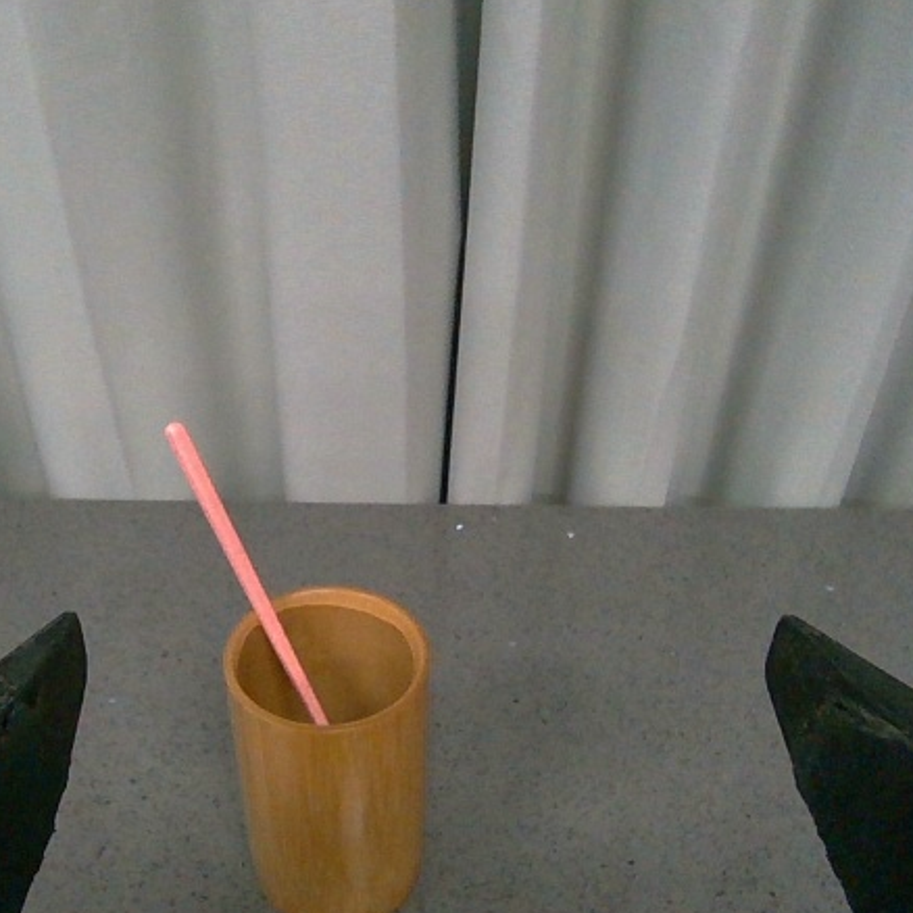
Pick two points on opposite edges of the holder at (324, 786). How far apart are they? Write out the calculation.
True size ≈ 7.2 cm
Edges: (238, 759), (426, 759)
Size in pixels = 426 - 238 = 188 px
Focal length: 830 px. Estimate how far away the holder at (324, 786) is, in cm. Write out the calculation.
Distance = focal length * true size / size in pixels = 830 * 7.2 / 188 = 31.8 cm
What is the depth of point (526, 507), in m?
0.636
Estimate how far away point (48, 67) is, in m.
0.483
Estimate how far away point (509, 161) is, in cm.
50.0
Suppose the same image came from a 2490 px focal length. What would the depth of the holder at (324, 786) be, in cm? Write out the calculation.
Distance = focal length * true size / size in pixels = 2490 * 7.2 / 188 = 95.4 cm
